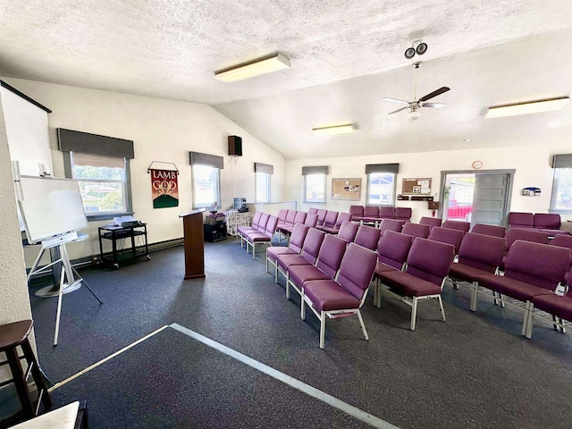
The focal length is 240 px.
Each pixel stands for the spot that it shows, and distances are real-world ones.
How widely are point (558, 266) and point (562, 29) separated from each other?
3010 mm

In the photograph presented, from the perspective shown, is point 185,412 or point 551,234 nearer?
point 185,412

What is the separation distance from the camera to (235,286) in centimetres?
327

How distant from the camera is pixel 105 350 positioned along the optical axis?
1.97 m

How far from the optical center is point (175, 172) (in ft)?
17.4

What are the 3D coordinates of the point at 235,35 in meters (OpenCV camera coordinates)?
(-0.54, -1.93, 2.54)

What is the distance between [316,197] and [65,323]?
24.0ft

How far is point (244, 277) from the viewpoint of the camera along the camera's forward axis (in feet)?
11.8

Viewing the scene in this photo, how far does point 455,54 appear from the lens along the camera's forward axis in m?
3.39

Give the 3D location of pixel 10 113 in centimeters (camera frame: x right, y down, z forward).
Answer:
(-323, -118, 277)

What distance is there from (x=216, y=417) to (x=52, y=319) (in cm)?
222

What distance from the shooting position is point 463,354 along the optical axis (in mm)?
1975

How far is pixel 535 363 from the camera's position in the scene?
1879mm

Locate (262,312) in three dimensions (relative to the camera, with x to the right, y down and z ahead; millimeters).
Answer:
(-261, 1077, 2598)

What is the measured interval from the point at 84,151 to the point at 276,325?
13.7ft

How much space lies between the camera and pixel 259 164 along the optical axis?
7.62 metres

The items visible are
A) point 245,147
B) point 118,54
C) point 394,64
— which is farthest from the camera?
point 245,147

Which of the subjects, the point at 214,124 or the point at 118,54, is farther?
the point at 214,124

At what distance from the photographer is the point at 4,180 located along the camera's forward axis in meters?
1.37

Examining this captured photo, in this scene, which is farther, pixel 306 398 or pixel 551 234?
pixel 551 234

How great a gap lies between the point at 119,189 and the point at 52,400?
12.4ft

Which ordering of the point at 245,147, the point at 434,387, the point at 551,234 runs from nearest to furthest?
1. the point at 434,387
2. the point at 551,234
3. the point at 245,147

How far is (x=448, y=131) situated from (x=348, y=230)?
4.14m
